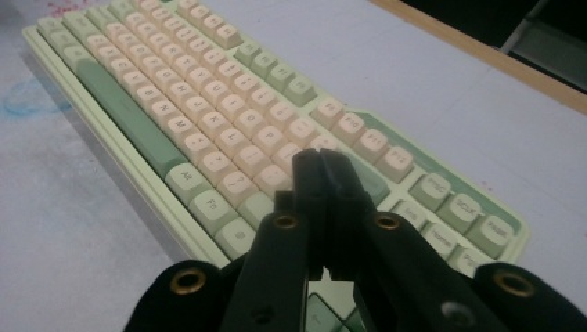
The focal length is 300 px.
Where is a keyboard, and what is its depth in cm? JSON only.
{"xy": [202, 114], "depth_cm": 19.9}
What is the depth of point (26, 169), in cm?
18.8
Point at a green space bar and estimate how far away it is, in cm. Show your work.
Location: (162, 155)
Edge pixels: (117, 125), (139, 106)
Size in pixels = √((139 - 117)² + (125 - 106)²) = 29 px
Real size ≈ 1.8 cm
Depth = focal length × real size / size in pixels = 300 × 1.8 / 29 = 18.6 cm
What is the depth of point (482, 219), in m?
0.17
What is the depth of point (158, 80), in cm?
21.3
